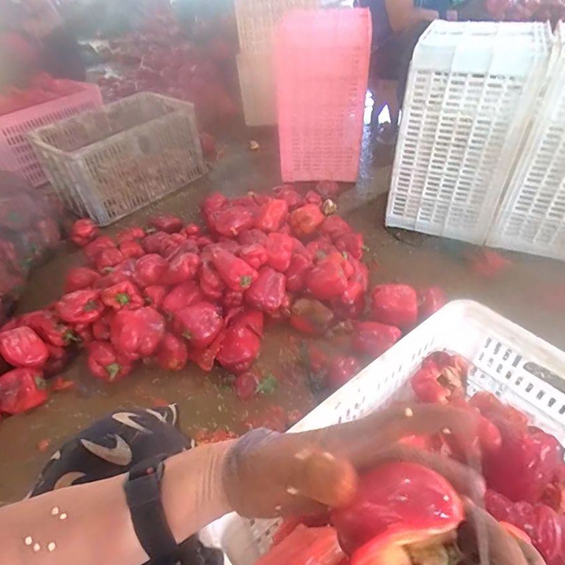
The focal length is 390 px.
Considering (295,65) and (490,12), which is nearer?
(295,65)

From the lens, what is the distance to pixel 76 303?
2.917 ft

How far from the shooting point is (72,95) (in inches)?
59.82

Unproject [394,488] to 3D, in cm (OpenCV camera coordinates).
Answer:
(6.9, 12.8, 24.0)

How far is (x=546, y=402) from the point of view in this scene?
590 millimetres

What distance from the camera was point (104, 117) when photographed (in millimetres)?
1551

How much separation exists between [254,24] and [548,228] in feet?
4.870

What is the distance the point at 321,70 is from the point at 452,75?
0.442 metres

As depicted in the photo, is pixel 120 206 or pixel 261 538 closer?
pixel 261 538

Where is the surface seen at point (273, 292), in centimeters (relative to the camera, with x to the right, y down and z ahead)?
(-2.1, 2.5, 93.5)

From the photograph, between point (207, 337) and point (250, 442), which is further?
point (207, 337)

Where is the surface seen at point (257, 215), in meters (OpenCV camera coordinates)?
(-0.074, -0.199, 1.181)

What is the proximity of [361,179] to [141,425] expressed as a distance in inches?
53.30

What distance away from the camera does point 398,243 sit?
1.224 meters

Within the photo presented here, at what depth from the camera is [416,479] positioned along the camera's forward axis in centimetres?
24.6

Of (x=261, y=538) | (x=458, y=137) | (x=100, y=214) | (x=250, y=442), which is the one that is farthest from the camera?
(x=100, y=214)

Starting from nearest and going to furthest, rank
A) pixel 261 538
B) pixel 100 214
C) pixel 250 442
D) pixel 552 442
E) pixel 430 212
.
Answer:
pixel 250 442 → pixel 552 442 → pixel 261 538 → pixel 430 212 → pixel 100 214

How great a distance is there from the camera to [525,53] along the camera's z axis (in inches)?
34.08

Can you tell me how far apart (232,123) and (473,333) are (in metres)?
1.430

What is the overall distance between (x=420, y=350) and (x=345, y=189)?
0.960 meters

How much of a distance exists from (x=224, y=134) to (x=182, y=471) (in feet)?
5.420

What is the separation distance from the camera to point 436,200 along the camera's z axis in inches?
44.82

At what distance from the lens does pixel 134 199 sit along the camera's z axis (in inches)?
55.58
